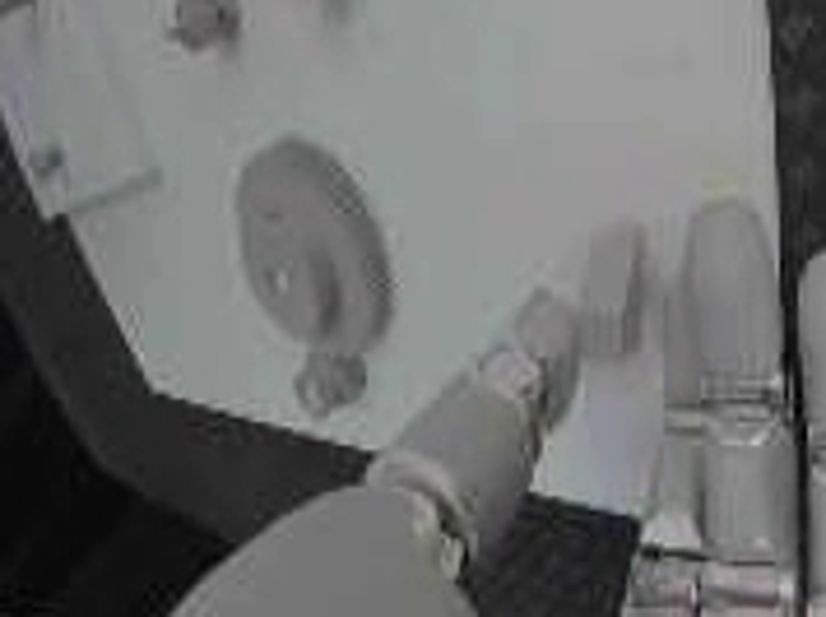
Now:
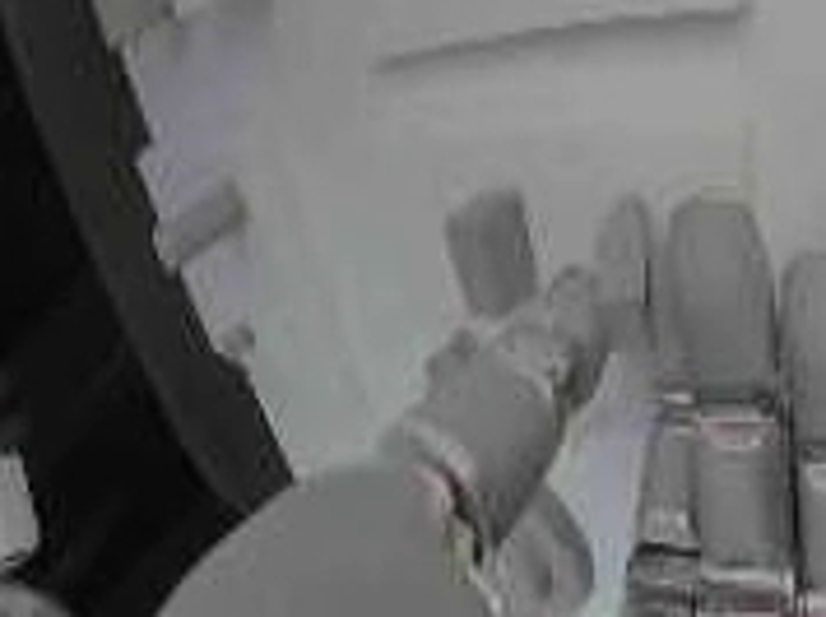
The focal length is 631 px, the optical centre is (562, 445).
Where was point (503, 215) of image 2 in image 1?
out of view
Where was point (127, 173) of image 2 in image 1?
out of view
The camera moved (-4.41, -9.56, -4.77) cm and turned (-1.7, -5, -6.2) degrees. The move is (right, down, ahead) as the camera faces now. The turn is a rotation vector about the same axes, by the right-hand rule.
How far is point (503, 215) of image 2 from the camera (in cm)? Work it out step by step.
Same point in image 1: out of view, so can't triangulate
Depth by eye ≈ 14.5 cm
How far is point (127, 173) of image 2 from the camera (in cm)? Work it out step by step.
Same point in image 1: out of view, so can't triangulate
Depth by eye ≈ 36.5 cm
